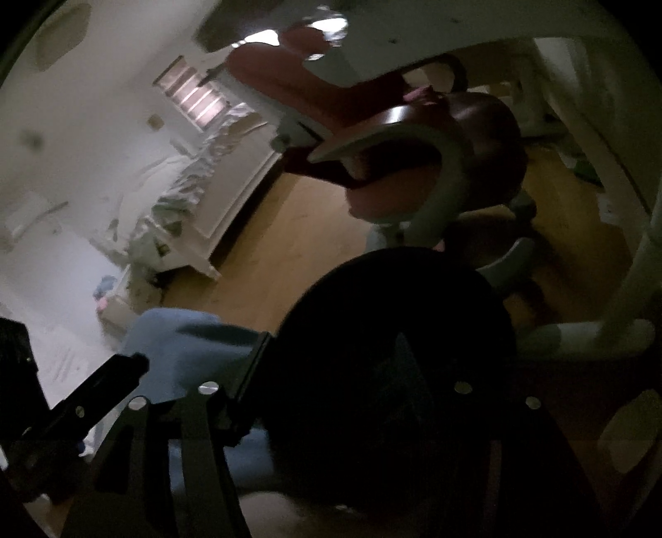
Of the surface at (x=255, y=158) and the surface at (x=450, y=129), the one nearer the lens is the surface at (x=450, y=129).
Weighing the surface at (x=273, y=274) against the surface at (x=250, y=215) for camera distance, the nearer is the surface at (x=273, y=274).
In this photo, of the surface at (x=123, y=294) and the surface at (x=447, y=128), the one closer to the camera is the surface at (x=447, y=128).
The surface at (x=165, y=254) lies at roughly one hundred eighty-three centimetres from the camera.
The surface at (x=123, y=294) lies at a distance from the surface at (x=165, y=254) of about ninety centimetres.
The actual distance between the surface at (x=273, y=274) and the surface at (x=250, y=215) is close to ninety-nine centimetres.
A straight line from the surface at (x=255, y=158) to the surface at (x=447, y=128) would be two hundred eleven centimetres long.
